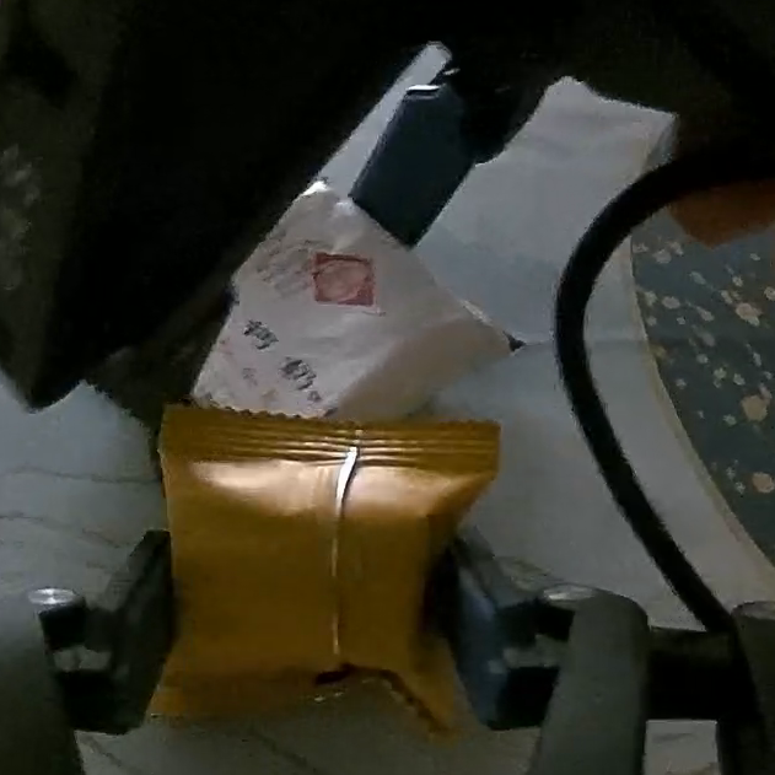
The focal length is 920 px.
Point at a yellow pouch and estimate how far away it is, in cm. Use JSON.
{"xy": [307, 532], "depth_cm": 13.0}
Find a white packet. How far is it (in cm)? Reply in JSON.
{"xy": [342, 327], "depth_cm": 16.9}
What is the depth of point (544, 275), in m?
0.225
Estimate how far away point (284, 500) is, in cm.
13.2
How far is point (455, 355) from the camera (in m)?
0.169
